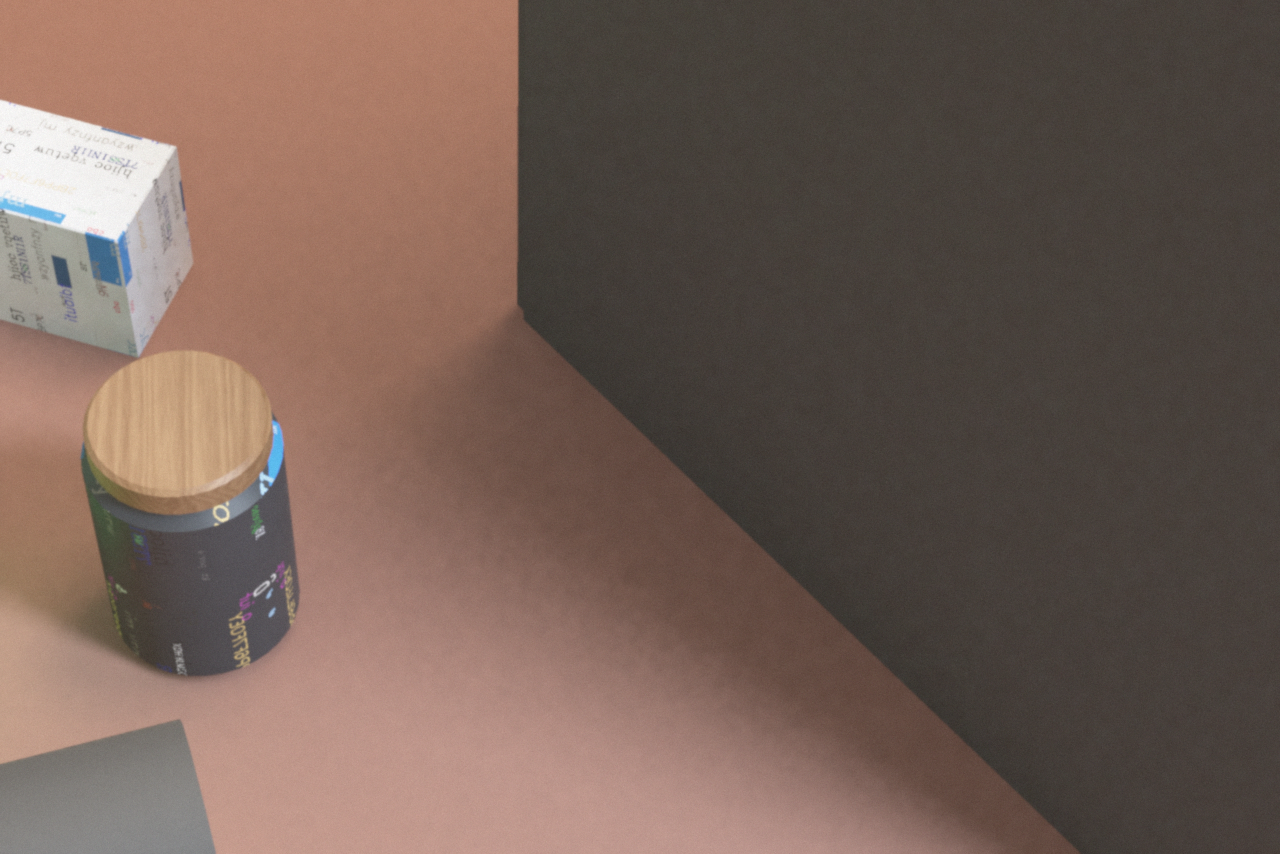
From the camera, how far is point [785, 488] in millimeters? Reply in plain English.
The z-distance from the camera to point [785, 488] is 1057 millimetres.
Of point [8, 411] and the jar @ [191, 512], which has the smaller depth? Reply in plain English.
Of the jar @ [191, 512] and point [8, 411], the one nearer the lens is the jar @ [191, 512].
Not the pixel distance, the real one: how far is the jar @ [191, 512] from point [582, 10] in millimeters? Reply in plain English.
The estimated distance from point [582, 10] to the jar @ [191, 512] is 244 millimetres.
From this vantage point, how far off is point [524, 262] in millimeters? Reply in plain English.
Relative to the camera, point [524, 262] sits at a depth of 1144 millimetres.
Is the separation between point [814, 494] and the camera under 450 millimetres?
no
